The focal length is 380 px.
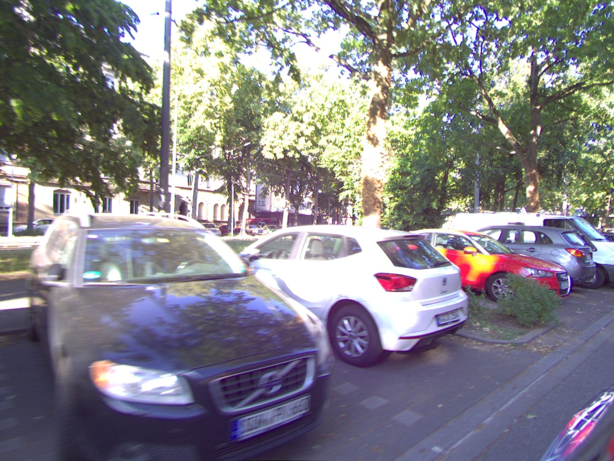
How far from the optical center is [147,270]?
3067mm

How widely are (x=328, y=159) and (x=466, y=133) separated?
1191cm

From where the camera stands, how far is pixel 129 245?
3.16m

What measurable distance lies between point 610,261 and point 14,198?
124 feet

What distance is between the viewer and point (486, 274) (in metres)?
8.15

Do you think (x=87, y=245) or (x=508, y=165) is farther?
(x=508, y=165)

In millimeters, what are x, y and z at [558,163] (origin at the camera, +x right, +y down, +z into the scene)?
(15325, -3938, 24409)

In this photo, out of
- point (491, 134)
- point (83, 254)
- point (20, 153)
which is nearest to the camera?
point (83, 254)

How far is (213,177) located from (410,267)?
140 ft

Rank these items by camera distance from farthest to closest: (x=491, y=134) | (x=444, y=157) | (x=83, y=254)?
(x=444, y=157)
(x=491, y=134)
(x=83, y=254)

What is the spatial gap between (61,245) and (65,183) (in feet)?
26.2

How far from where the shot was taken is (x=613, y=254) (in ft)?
35.0

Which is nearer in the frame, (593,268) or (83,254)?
(83,254)

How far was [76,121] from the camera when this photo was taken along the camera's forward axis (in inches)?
251

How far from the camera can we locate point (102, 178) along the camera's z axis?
11.1 m

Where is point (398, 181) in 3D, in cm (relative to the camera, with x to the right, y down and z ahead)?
(654, -340, 2800)

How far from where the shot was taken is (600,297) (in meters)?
8.92

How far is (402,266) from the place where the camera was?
157 inches

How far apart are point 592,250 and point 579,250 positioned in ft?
1.77

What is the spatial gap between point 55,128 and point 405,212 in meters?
22.9

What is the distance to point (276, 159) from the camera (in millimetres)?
33511

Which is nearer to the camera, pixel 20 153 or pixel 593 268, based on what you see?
pixel 593 268

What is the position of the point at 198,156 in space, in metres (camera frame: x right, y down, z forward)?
(-8.08, -5.34, 27.91)
